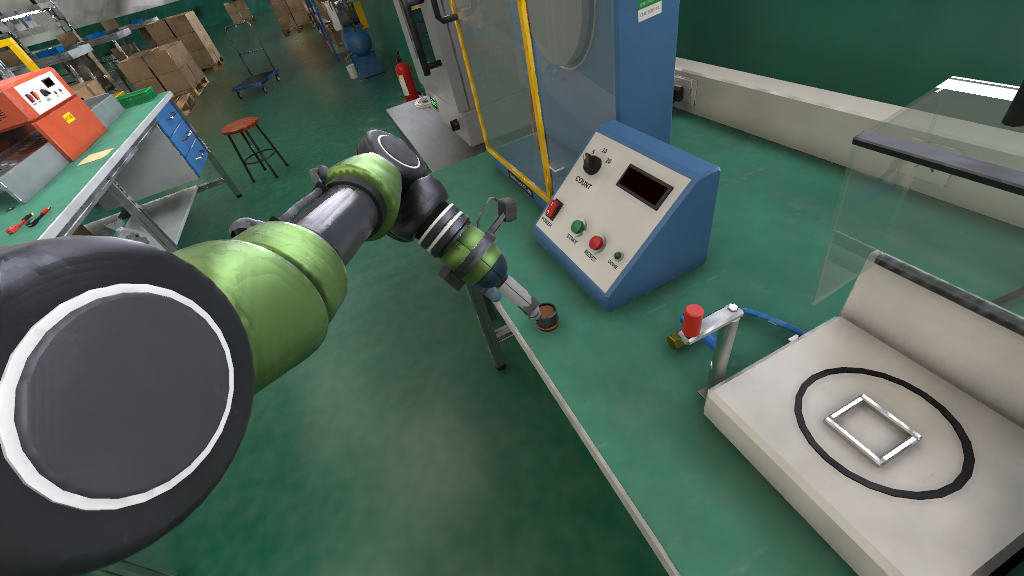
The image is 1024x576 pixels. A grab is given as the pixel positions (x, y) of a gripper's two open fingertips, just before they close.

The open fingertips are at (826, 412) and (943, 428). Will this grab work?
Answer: No

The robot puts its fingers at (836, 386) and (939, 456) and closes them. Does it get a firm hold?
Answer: Yes

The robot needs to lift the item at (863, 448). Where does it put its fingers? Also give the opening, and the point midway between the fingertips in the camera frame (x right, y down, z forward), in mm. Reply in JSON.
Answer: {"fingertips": [[835, 390], [921, 471]], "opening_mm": 87, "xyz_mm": [341, 131, 384]}

